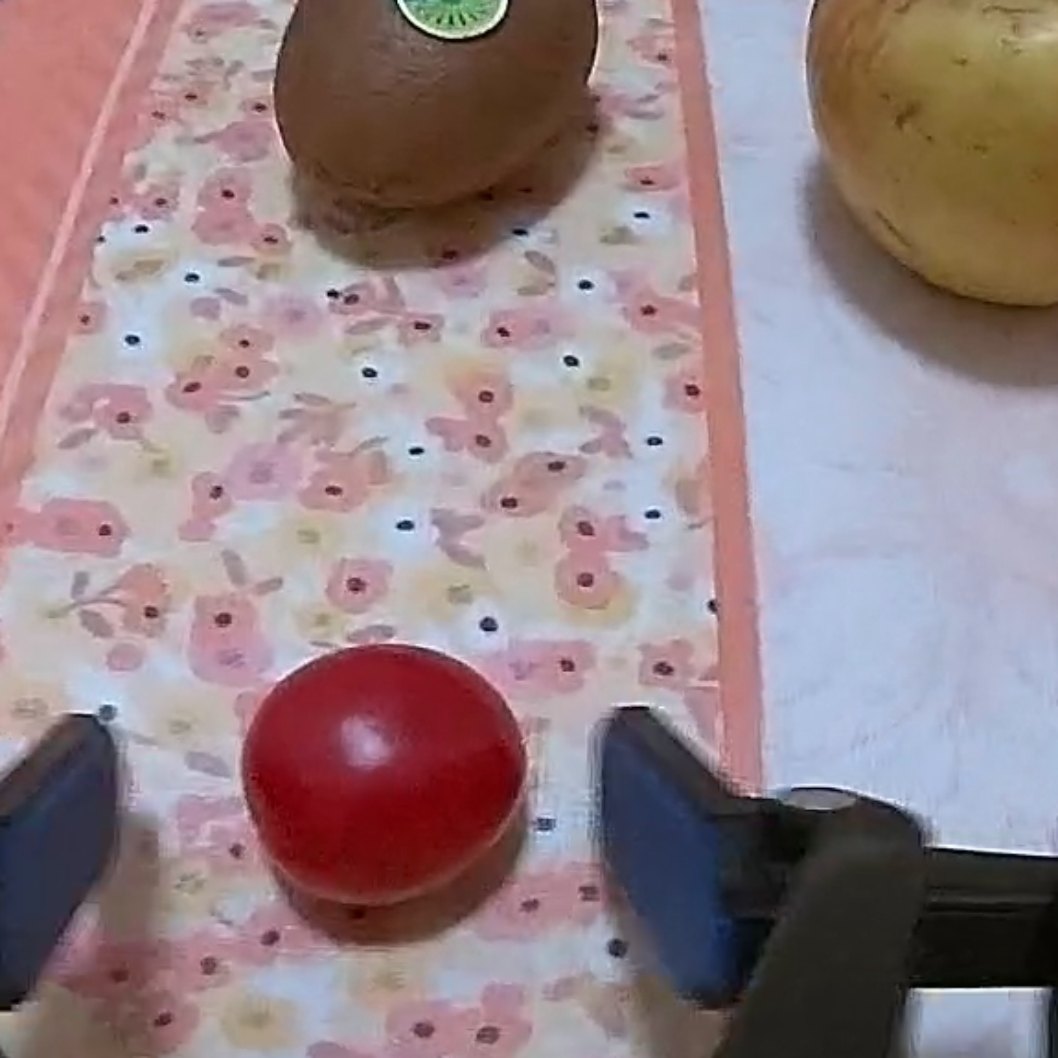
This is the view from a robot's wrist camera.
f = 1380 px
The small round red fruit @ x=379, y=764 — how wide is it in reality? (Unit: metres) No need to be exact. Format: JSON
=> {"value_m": 0.03}
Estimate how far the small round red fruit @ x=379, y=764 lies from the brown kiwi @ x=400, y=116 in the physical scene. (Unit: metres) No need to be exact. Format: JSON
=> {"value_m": 0.11}
